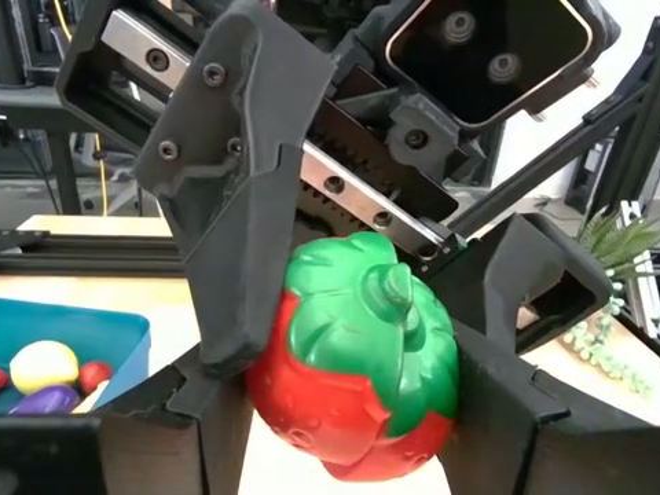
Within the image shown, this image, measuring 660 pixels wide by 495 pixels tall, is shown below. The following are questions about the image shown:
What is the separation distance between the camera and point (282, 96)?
9.3 cm

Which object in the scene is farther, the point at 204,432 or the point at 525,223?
the point at 525,223

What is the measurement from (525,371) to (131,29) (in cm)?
12.4

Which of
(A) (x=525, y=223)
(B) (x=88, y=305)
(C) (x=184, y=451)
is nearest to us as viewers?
(C) (x=184, y=451)

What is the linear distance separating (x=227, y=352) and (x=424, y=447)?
39mm

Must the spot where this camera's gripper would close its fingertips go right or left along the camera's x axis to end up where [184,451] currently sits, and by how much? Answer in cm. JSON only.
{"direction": "left", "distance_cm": 2.0}

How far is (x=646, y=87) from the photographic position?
46.4cm

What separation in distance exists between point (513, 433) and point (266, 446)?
285 millimetres

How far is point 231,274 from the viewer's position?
0.079m

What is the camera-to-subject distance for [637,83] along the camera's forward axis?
1.528 ft

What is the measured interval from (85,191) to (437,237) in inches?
104.31

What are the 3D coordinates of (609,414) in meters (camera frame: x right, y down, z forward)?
(0.038, 0.023, 0.062)

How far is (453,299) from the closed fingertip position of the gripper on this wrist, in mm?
41

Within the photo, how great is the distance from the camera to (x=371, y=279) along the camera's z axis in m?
0.079

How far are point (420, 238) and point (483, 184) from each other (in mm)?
3448

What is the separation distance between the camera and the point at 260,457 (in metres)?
0.307

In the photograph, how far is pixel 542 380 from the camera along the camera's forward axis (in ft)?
0.237

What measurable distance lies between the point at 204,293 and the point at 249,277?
1.4 cm

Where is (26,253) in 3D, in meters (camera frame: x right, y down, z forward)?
(-0.355, 0.007, 0.494)

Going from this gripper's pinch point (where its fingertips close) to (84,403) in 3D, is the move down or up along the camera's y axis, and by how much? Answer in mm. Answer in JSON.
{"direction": "down", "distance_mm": 89}

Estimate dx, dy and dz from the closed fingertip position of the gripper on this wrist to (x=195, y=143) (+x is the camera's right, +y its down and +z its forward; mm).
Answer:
(-37, -47, 3)

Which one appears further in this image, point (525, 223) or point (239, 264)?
point (525, 223)

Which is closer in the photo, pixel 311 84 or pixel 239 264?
pixel 239 264

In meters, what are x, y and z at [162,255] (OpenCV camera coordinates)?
(-0.203, 0.009, 0.527)

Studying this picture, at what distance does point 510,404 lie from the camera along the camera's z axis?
0.066 metres

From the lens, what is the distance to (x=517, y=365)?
77mm

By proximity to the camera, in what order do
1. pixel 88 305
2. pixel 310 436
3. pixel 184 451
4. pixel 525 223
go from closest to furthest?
1. pixel 184 451
2. pixel 310 436
3. pixel 525 223
4. pixel 88 305
